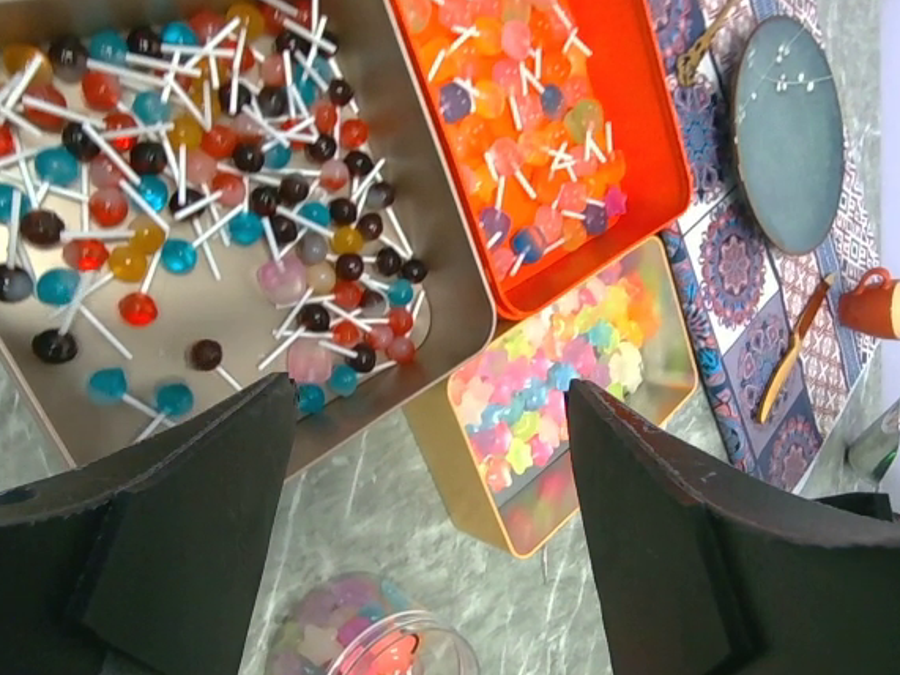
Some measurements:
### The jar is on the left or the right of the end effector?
Left.

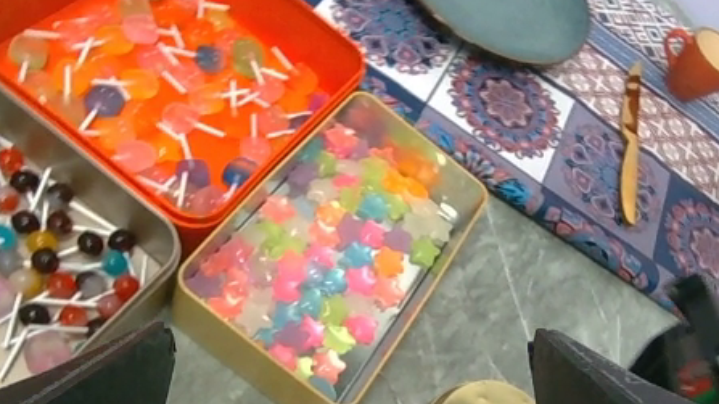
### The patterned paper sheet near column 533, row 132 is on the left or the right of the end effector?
Right.

